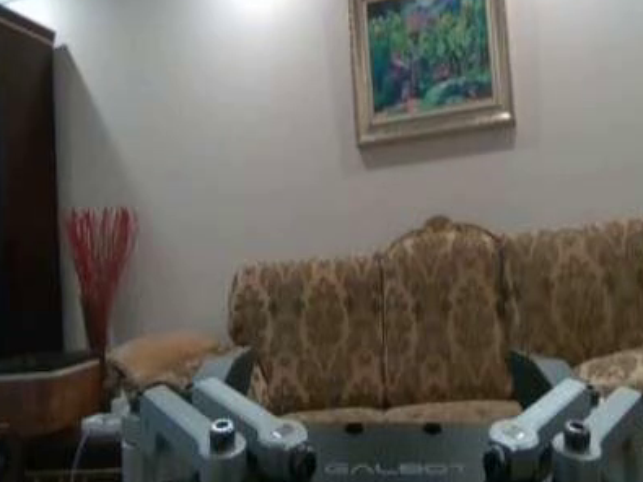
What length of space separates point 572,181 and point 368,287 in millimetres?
1083

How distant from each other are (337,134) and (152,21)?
1.241 meters

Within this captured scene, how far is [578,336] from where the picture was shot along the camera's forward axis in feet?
7.035

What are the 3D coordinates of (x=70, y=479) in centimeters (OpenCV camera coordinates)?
(-100.3, 71.3, 222.9)

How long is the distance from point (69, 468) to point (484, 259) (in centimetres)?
186.4

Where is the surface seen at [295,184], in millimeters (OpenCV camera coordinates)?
(-138, -233, 2871)

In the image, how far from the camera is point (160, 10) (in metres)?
3.086

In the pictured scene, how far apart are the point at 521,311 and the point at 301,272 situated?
1013 mm

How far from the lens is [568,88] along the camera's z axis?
252.6cm

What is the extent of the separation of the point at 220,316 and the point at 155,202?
0.630m

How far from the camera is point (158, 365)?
245.3cm

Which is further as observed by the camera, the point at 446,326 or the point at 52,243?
the point at 52,243

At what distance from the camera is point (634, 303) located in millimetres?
2111

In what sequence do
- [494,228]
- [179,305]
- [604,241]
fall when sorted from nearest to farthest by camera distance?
[604,241] → [494,228] → [179,305]

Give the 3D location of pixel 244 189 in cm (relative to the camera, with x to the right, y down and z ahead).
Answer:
(-41.9, -21.8, 294.2)

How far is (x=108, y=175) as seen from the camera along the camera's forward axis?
3.157 metres

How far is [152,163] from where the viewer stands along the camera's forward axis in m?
3.086

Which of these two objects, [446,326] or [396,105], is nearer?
[446,326]

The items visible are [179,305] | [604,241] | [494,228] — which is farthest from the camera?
[179,305]

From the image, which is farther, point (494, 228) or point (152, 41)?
point (152, 41)

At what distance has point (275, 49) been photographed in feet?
9.532

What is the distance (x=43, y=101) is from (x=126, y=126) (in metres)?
0.495

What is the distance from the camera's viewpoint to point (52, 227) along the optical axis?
3174 millimetres
